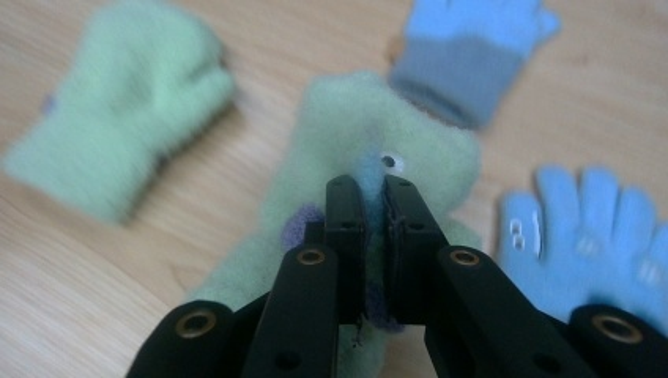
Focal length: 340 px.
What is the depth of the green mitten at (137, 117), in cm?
16.7
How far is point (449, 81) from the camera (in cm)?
17.4
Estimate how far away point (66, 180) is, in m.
0.141
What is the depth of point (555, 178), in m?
0.169
